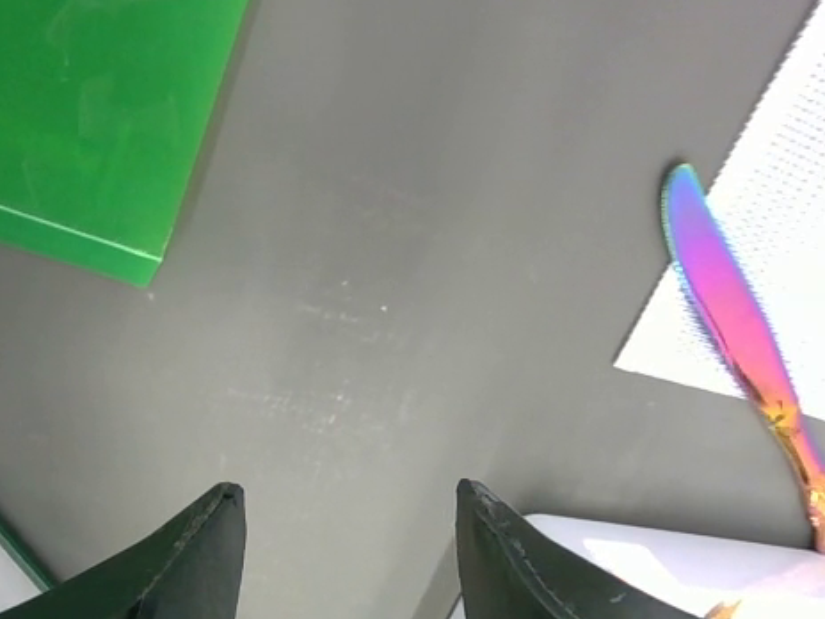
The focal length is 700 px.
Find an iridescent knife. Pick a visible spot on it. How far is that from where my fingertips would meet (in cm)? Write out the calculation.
Where the fingertips would meet: at (347, 498), depth ≈ 14.9 cm
Iridescent knife: at (728, 308), depth ≈ 22.9 cm
Ahead = object depth - fingertip depth = 22.9 - 14.9 = 8.0 cm
Right of the fingertips ≈ 12.7 cm
Down from the fingertips ≈ -5.2 cm
Total distance = √(ahead² + right² + down²) = √(8.0² + 12.7² + (-5.2)²) = 15.9 cm
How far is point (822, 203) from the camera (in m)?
0.221
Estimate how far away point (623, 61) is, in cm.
18.3
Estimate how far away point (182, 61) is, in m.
0.155
